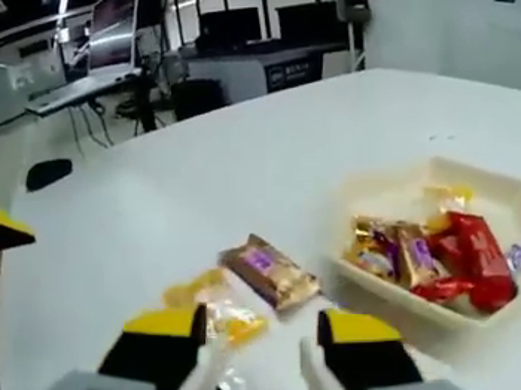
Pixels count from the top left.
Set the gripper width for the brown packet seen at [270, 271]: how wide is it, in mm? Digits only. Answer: 36
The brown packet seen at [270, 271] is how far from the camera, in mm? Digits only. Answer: 217
